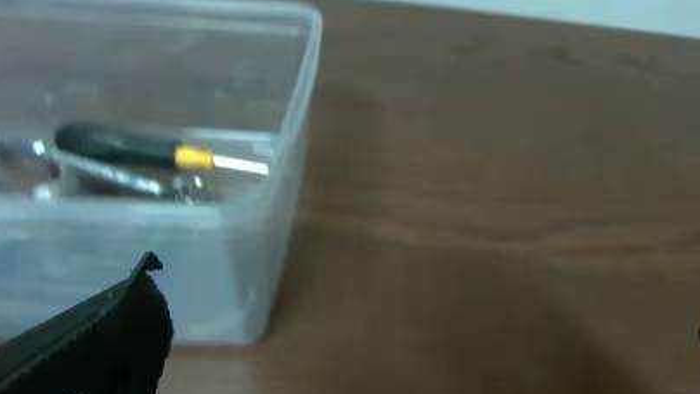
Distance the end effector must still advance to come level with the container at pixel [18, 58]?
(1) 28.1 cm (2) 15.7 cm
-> 1
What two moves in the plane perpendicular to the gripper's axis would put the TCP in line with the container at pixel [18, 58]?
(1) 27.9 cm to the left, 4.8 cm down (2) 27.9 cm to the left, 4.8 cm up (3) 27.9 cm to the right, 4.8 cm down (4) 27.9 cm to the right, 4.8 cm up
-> 1
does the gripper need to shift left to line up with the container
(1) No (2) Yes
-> 2
